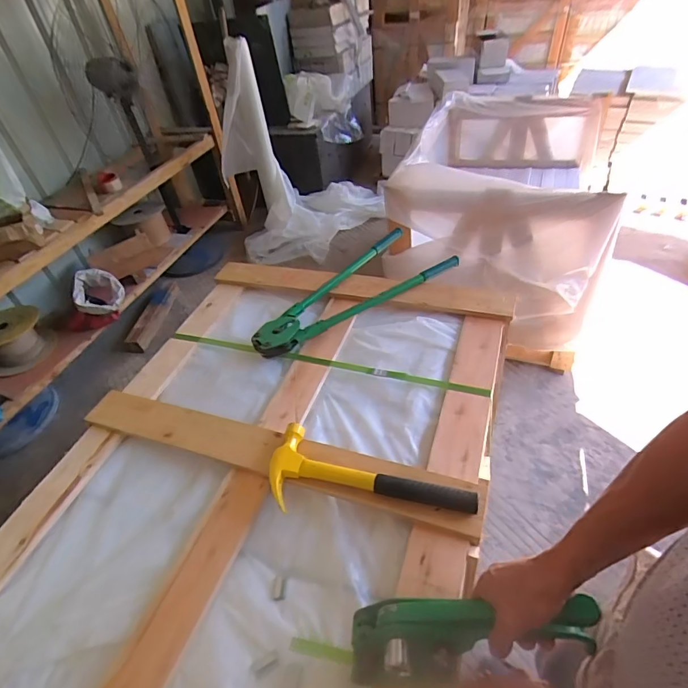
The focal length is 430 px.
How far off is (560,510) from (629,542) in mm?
1104

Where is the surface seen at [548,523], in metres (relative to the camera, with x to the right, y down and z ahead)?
(0.631, 0.553, 1.329)

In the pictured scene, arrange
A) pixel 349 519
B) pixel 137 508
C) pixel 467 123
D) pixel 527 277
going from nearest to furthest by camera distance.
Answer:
1. pixel 349 519
2. pixel 137 508
3. pixel 527 277
4. pixel 467 123

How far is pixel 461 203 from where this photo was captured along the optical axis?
1538 millimetres

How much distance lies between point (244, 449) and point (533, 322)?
1322 mm

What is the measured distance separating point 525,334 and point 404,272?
1.795ft

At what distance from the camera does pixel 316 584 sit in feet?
2.01

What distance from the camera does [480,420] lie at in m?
0.73

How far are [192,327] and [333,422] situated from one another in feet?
1.57

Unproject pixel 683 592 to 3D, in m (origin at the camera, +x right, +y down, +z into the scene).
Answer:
(0.210, 0.154, 0.267)

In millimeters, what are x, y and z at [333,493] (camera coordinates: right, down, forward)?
(-16, 231, 668)

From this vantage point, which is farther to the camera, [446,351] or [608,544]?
[446,351]

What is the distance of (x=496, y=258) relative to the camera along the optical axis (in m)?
1.56

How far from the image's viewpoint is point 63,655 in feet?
1.93

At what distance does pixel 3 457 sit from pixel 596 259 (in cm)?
239.7

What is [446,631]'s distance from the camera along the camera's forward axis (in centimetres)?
46.8

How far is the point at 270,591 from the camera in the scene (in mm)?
611

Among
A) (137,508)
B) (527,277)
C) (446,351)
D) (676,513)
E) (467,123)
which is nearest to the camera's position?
(676,513)

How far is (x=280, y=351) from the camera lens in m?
0.92

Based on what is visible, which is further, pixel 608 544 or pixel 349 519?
pixel 349 519

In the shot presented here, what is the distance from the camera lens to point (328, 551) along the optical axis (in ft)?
2.08

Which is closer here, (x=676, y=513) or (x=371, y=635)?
(x=676, y=513)

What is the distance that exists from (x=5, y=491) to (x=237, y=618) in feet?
5.76
